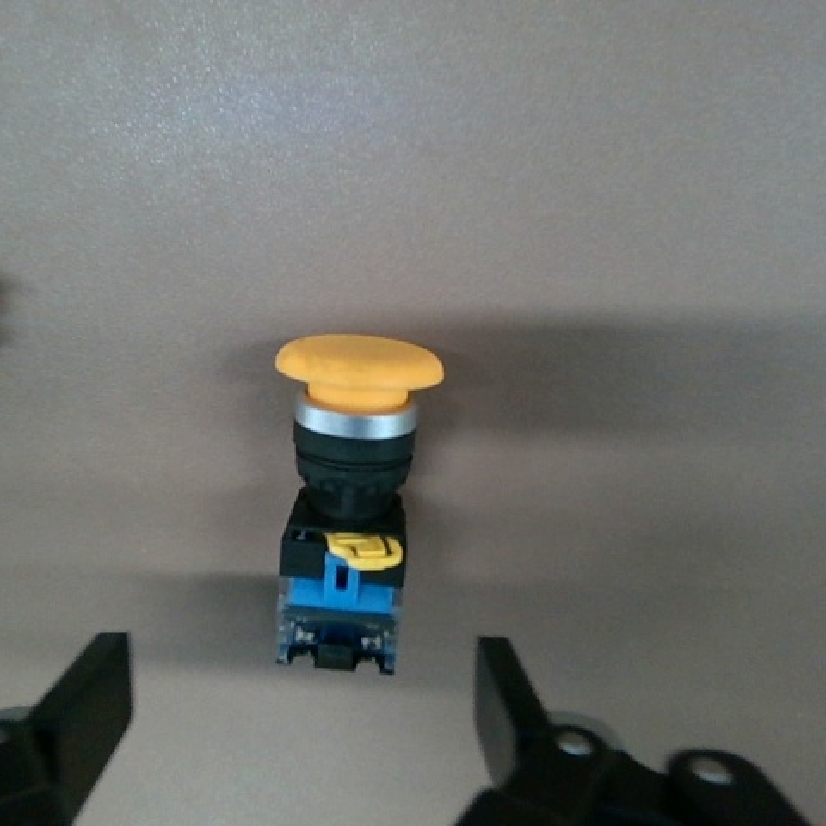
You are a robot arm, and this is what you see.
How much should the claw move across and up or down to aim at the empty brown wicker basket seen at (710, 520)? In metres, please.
There isn't an empty brown wicker basket in this view.
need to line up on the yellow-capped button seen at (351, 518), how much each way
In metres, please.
0.011 m right and 0.036 m up.
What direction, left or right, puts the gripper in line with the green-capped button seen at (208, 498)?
I can't find the green-capped button in this picture.
